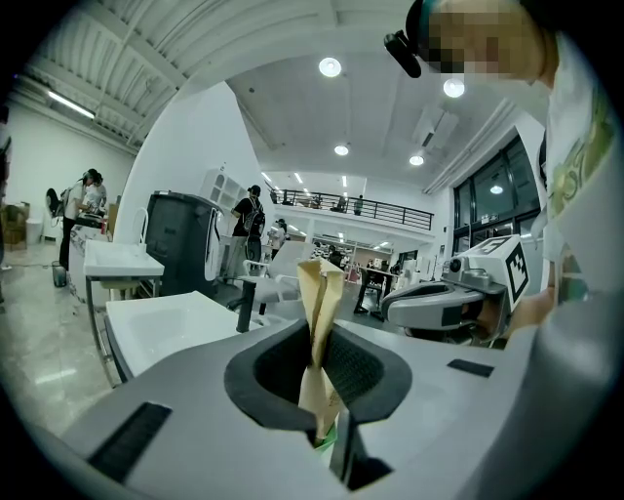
Is the point at (304, 153) at less than 1000 centimetres from the camera?
Answer: yes
For this image, determine the depth of the point at (436, 242). No need to be exact. Spell it out.
Answer: five hundred thirty-seven centimetres
What distance separates the point at (384, 152) from the camera? No need to be exact. Spell it out.
Answer: five hundred sixty-five centimetres
Which is the far one, the point at (439, 257) or the point at (371, 310)?
Answer: the point at (439, 257)
Estimate the camera's range to the point at (273, 176). No need to be exact. Spell it out.
Answer: seven hundred eighty-three centimetres
depth from camera for the point at (283, 182)
No need to be exact. Spell it out.
Answer: eight hundred one centimetres
